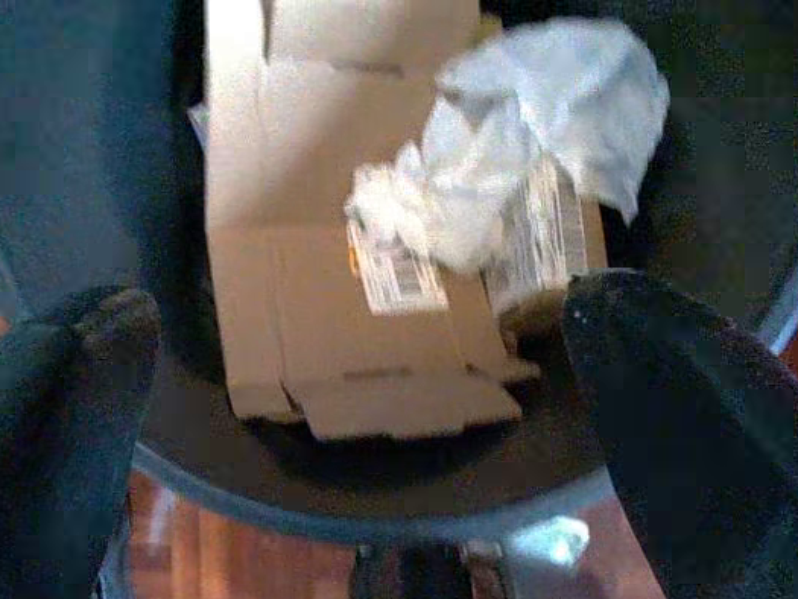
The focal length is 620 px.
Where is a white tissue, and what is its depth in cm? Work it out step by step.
Position in the image: (573, 90)
Endpoints: (350, 197), (667, 93)
Apparent size = sqrt((667 - 350)^2 + (197 - 93)^2) = 334 px
True size: about 16.5 cm
Depth = focal length * true size / apparent size = 620 * 16.5 / 334 = 30.6 cm
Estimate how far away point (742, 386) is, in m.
0.07
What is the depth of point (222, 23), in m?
0.29
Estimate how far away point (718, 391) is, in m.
0.07
